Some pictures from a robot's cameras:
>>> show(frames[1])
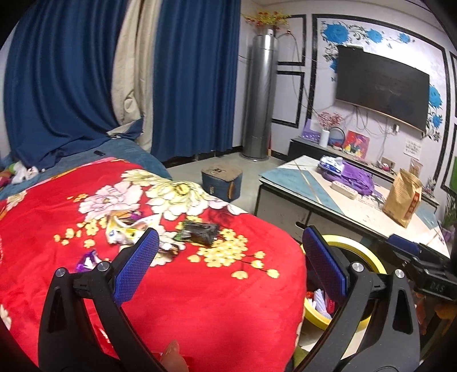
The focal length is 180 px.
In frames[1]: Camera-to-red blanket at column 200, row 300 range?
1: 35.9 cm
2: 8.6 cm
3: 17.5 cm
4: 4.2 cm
3
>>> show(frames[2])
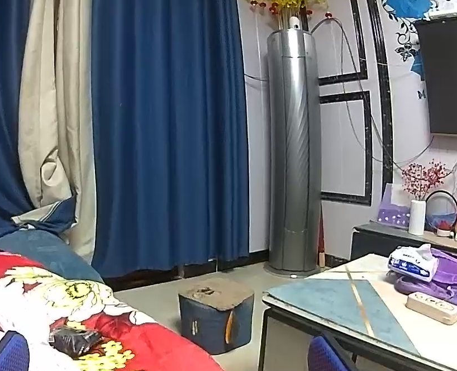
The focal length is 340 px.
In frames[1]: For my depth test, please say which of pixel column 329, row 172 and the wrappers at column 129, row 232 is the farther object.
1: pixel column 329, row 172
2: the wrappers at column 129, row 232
1
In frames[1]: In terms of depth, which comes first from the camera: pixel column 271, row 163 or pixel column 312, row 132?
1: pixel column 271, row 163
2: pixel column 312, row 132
2
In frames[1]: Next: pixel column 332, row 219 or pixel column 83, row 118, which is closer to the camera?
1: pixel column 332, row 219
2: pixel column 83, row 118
1
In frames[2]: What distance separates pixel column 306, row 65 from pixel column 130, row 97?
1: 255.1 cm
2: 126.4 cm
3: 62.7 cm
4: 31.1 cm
2
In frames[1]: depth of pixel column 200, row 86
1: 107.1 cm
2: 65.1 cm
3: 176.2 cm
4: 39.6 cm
3
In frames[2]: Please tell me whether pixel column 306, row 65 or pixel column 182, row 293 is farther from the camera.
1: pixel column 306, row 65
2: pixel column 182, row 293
1
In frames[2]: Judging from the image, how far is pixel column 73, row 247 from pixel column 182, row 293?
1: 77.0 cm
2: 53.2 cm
1
